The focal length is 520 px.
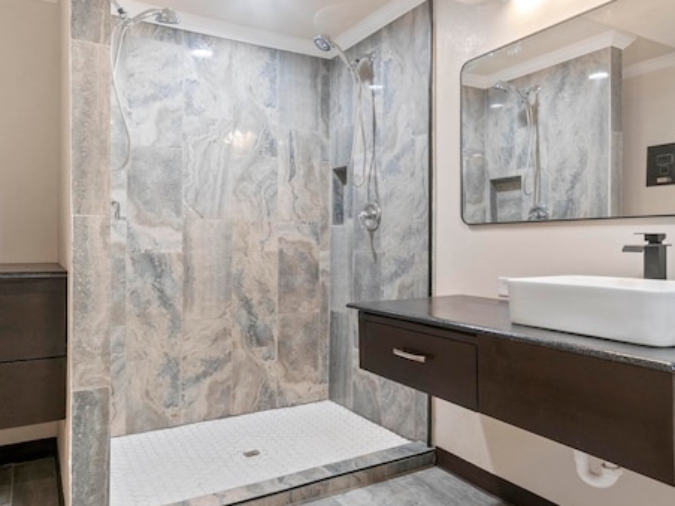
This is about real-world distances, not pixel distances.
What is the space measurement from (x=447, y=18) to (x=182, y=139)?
1.56 meters

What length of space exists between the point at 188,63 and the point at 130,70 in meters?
0.33

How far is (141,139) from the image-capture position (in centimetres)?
281

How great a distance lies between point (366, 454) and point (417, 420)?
0.32 m

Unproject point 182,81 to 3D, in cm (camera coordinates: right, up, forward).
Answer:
(-88, 97, 292)

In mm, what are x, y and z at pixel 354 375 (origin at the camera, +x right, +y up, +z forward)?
(105, -746, 3210)

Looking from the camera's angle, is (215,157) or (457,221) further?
(215,157)

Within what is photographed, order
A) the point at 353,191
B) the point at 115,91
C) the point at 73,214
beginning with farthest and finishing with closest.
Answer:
1. the point at 353,191
2. the point at 115,91
3. the point at 73,214

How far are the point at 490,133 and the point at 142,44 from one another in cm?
191

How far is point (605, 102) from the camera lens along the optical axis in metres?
1.75

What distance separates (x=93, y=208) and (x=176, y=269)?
1.31m

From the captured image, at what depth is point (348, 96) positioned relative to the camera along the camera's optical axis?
3227 millimetres

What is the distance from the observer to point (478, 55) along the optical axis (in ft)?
7.27

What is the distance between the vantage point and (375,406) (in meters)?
3.00

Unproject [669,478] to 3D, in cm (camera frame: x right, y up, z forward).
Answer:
(68, -46, 108)

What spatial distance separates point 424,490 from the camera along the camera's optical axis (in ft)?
7.45

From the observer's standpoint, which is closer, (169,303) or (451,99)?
(451,99)

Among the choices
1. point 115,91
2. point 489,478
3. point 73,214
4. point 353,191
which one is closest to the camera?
point 73,214

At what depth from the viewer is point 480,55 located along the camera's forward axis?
2.21m

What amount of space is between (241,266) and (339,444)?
1.17 meters

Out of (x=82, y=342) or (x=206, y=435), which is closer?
(x=82, y=342)

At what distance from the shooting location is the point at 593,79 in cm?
179

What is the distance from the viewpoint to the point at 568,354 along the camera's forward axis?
4.13 ft
